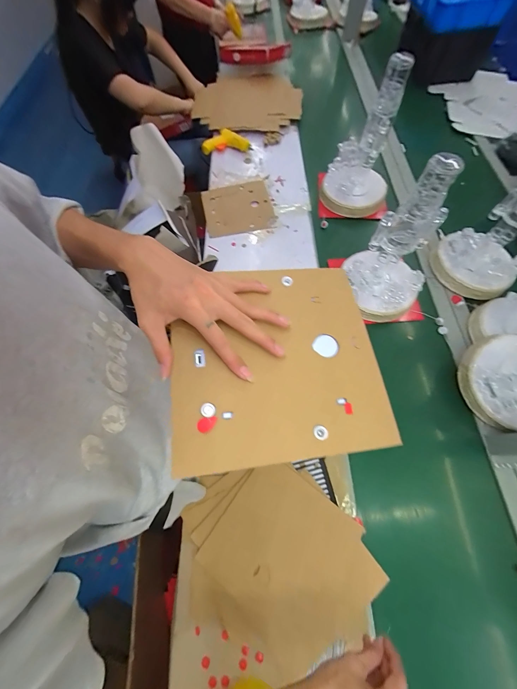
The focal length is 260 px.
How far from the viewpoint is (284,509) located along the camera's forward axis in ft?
1.699

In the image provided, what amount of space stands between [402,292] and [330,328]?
443 mm

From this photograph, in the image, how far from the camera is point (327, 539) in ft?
1.607

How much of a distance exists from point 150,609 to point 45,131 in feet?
6.506

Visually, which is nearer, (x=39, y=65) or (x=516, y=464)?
(x=516, y=464)

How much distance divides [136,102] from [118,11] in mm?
319

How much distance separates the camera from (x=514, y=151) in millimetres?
931

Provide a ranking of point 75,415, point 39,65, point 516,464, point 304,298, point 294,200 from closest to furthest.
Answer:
point 75,415, point 304,298, point 516,464, point 294,200, point 39,65

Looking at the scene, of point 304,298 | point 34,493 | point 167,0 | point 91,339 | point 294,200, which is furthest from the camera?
point 167,0

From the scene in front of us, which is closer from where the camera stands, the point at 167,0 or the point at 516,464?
the point at 516,464

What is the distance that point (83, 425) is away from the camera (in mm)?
219

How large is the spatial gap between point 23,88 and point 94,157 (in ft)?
0.986

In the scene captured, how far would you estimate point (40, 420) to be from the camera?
17.4 cm

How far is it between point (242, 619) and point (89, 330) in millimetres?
536

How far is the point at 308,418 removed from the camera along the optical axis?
255 millimetres

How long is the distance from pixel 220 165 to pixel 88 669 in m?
1.263

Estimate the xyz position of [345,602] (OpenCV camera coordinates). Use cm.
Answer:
(15.0, 44.5, 44.3)

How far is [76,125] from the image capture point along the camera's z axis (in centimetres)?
120.7

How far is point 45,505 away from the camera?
0.178m

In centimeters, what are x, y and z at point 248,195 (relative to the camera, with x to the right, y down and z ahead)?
(-3.4, -51.6, 89.2)

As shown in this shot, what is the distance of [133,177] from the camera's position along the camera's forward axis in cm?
68.3

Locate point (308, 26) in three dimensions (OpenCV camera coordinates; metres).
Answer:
(0.337, -2.162, 1.745)
